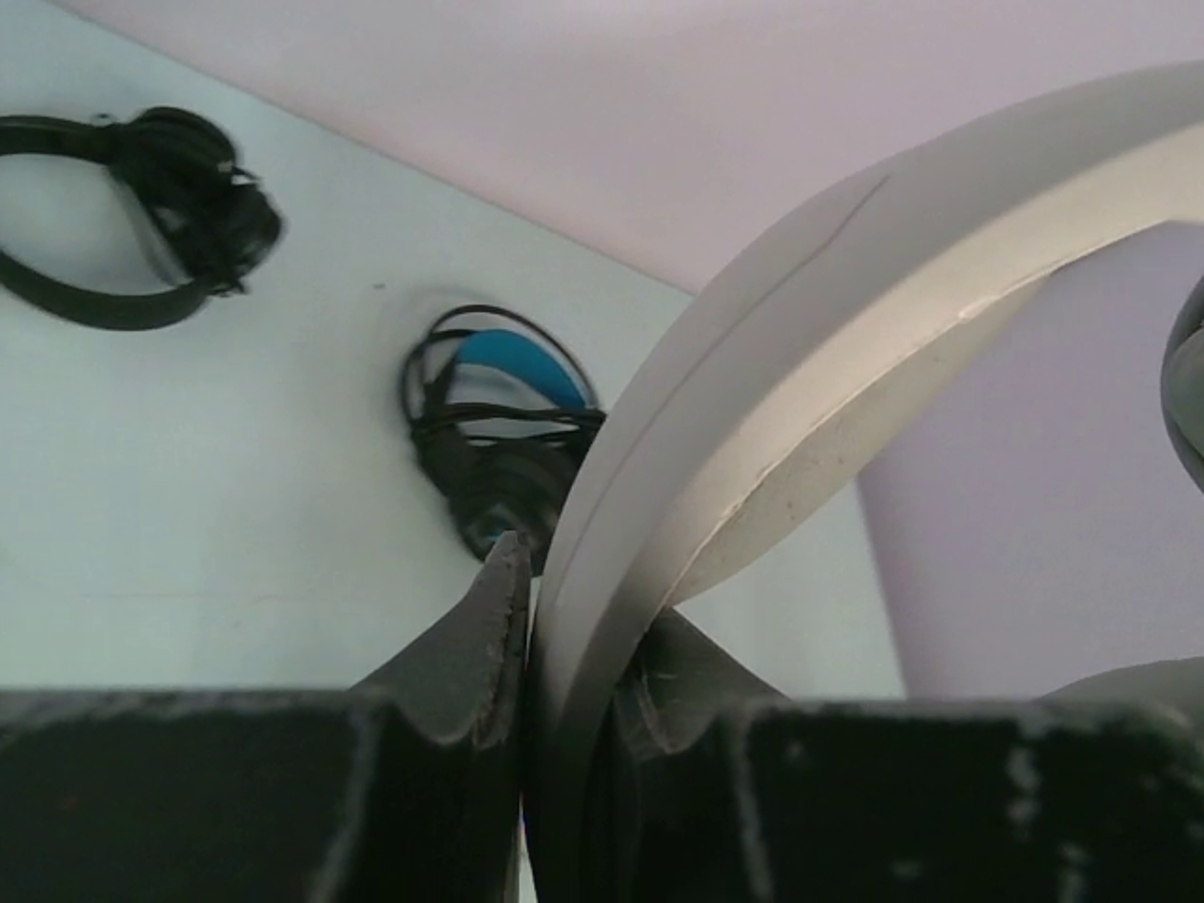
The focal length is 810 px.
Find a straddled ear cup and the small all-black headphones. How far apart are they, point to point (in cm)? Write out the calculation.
Straddled ear cup: at (512, 493), depth ≈ 54.2 cm
Small all-black headphones: at (168, 155), depth ≈ 49.2 cm
Offset across the image ≈ 29.5 cm
Depth offset = 54.2 - 49.2 = 5.0 cm
Distance = √(offset across the image² + depth offset²) = √(29.5² + 5.0²) = 29.9 cm
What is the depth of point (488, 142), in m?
0.698
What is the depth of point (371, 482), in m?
0.569
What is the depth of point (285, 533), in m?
0.515
